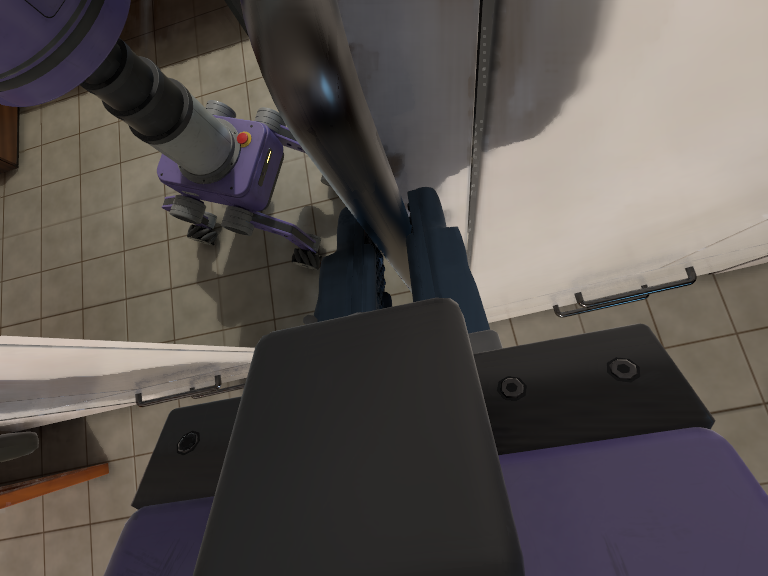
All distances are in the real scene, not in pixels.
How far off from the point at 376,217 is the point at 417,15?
48 mm

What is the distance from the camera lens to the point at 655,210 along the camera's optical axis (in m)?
0.332

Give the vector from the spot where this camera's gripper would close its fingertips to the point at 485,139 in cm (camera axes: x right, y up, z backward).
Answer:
(3.8, 3.8, -1.0)

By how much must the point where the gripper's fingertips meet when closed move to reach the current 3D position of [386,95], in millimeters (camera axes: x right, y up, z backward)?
(-3, 32, 40)

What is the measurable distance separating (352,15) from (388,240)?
0.199ft

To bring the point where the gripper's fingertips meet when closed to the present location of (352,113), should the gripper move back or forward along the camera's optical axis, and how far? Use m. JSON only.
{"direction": "back", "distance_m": 0.089}

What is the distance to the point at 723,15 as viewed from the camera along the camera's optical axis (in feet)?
0.402

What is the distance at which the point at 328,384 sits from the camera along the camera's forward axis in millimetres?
50

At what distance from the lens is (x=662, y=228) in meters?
0.407

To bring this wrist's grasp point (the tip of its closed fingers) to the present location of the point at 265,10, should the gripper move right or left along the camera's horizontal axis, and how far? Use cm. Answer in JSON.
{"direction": "left", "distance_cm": 2.1}

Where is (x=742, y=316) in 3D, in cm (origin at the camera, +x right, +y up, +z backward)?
(104.1, -8.3, -115.4)

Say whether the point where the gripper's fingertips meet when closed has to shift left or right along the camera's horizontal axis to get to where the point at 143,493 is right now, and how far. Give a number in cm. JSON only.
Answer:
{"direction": "left", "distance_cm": 4.7}

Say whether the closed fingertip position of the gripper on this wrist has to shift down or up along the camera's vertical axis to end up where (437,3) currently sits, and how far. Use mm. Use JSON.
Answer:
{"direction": "up", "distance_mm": 40}

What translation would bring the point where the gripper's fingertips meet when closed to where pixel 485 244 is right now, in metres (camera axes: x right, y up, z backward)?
(0.079, 0.011, -0.168)

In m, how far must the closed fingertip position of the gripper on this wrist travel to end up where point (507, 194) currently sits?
0.102

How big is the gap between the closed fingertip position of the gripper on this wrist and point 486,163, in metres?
0.063

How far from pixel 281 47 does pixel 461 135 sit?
0.327ft

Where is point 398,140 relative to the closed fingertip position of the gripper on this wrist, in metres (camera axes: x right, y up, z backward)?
(0.001, 0.028, 0.016)

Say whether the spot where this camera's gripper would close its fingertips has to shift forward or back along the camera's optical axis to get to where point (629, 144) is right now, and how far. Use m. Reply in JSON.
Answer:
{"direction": "forward", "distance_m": 0.041}

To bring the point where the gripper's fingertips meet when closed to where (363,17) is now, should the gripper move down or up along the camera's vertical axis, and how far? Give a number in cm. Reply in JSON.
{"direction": "up", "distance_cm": 3.7}
